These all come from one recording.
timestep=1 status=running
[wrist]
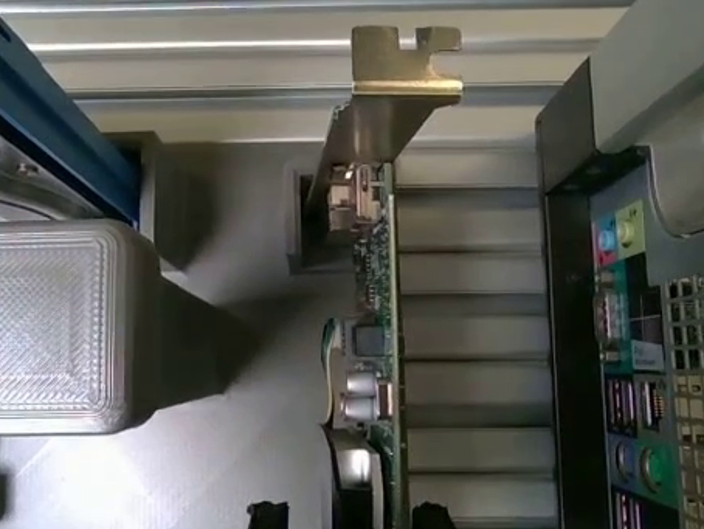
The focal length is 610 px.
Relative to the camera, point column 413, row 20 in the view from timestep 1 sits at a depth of 25cm.
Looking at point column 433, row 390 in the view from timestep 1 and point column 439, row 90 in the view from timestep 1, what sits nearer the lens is point column 439, row 90 in the view from timestep 1.
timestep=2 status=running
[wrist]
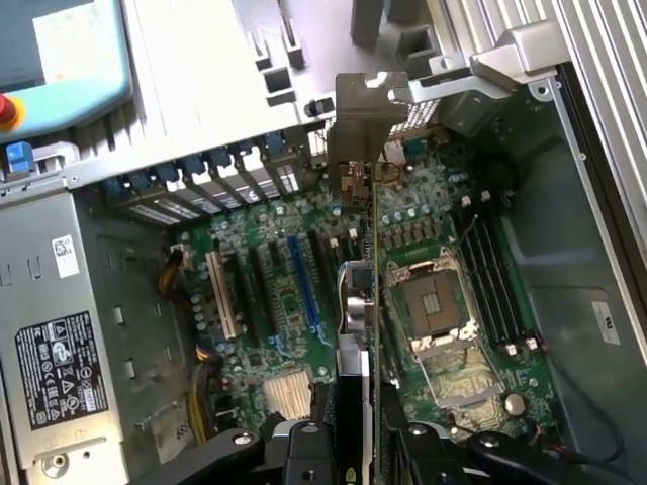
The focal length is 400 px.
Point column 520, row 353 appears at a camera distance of 39cm.
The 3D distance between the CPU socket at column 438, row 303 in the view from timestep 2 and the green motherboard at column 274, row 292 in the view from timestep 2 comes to 16cm.
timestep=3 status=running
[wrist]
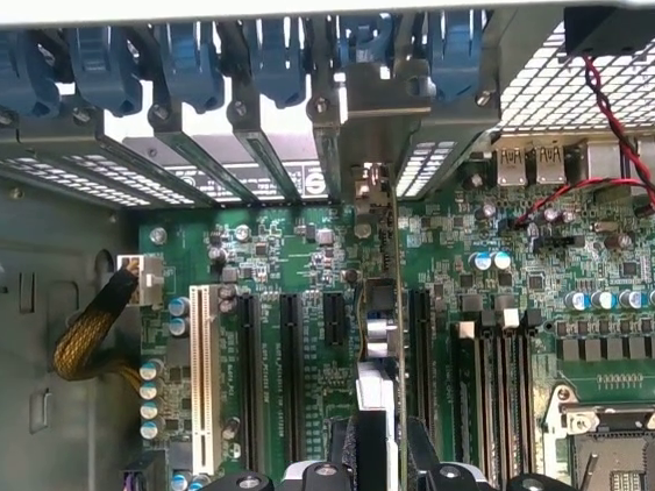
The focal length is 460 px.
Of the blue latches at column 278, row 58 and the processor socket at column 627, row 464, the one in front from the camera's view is the blue latches.
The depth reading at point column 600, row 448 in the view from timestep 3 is 21cm.
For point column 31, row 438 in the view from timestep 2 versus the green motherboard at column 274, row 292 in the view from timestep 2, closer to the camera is point column 31, row 438 in the view from timestep 2.
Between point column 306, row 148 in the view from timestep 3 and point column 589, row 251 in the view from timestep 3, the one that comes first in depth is point column 306, row 148 in the view from timestep 3.
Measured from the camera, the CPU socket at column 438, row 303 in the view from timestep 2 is 39cm away.
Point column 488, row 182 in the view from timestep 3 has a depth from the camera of 21cm.
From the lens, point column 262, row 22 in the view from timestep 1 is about 24cm away.
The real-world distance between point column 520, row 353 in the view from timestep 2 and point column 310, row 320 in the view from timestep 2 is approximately 21cm.
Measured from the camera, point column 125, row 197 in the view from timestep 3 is 20cm away.
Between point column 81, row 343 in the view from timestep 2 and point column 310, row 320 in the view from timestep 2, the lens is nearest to point column 81, row 343 in the view from timestep 2.
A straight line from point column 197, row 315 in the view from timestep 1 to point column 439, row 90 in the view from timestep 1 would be 9cm long.
